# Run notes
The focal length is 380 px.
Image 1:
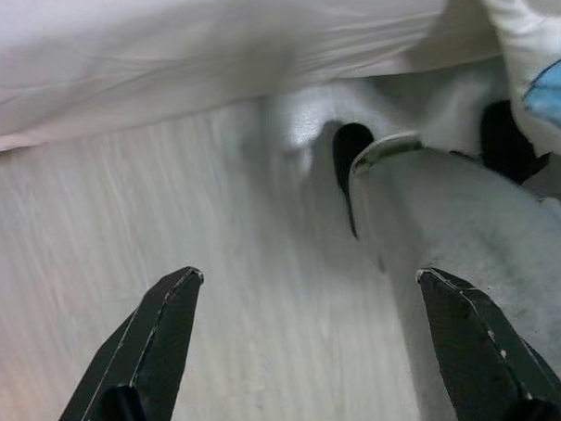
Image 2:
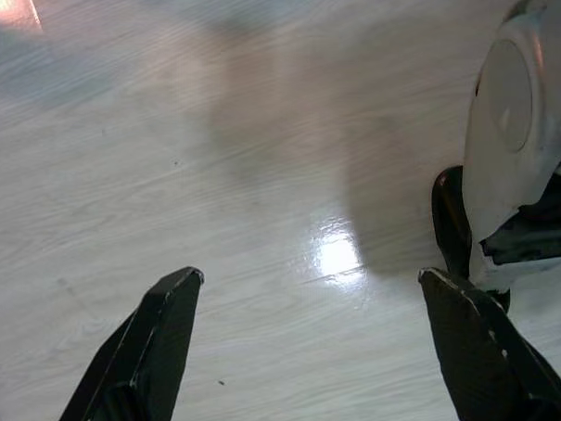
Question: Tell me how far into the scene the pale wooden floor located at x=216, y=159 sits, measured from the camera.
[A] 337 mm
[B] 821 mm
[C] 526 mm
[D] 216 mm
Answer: [C]

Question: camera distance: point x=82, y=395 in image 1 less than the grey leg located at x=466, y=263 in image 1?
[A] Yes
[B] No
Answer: [A]

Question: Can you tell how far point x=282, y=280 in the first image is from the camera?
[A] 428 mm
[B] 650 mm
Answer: [B]

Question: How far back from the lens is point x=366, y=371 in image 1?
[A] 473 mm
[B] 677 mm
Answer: [B]

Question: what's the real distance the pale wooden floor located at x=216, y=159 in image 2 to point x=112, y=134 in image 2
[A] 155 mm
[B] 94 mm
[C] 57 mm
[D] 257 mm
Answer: [A]

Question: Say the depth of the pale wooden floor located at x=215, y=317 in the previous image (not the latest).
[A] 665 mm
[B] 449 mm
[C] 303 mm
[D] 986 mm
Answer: [A]

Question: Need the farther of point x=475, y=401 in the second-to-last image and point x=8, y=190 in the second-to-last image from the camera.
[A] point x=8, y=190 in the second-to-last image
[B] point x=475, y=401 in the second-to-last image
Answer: [A]

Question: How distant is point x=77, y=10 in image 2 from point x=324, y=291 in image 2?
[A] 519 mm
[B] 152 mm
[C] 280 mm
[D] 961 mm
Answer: [A]

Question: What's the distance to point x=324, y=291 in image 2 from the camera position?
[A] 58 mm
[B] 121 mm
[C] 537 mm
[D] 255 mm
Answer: [C]

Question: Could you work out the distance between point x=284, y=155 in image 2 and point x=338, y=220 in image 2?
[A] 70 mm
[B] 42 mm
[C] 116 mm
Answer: [C]

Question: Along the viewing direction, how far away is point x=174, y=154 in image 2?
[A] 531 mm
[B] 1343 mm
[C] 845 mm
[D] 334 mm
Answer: [A]

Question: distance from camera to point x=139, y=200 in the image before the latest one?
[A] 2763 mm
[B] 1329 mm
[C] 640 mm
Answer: [C]

